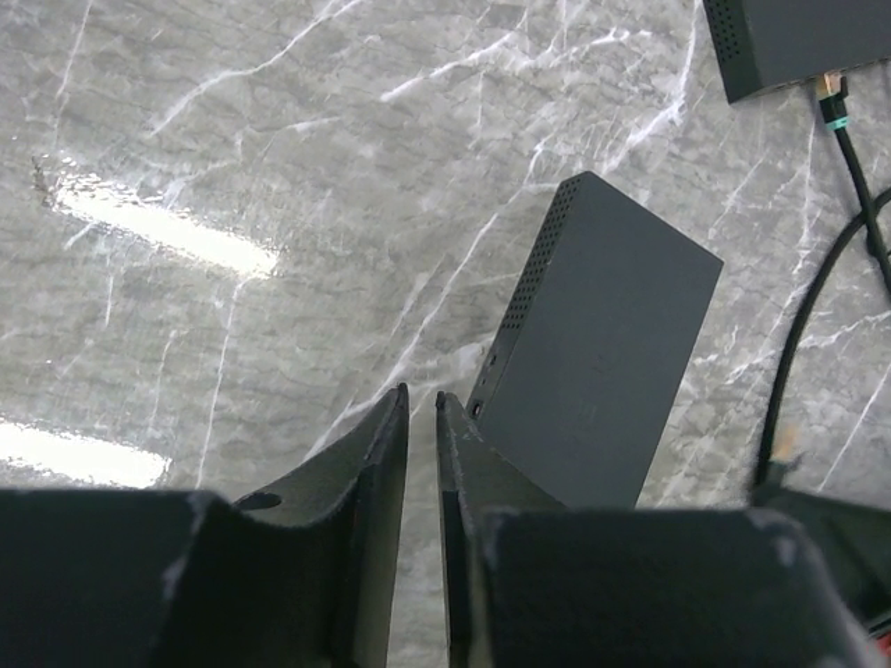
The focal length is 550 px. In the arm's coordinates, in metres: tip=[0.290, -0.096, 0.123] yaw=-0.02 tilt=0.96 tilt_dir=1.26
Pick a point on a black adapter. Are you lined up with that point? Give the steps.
Black adapter: at (774, 45)
Going straight down, the gripper lands at: (342, 380)
Gap right in the picture ≈ 0.238 m
Gap up in the picture ≈ 0.192 m
Picture right, in the arm's axes = (cos(yaw), sin(yaw)) = (cos(-0.02), sin(-0.02)) = (1.000, -0.020)
Picture up, in the arm's axes = (-sin(yaw), cos(yaw)) = (0.020, 1.000)
Move = gap right * picture right + gap up * picture up = 0.238 * (1.000, -0.020) + 0.192 * (0.020, 1.000) = (0.242, 0.187) m
Target = tip + move = (0.290, -0.096) + (0.242, 0.187) = (0.532, 0.091) m
Distance to move = sqrt(0.242^2 + 0.187^2) = 0.306 m
Lined up (within 0.02 m)? 0.306 >= 0.02, so no
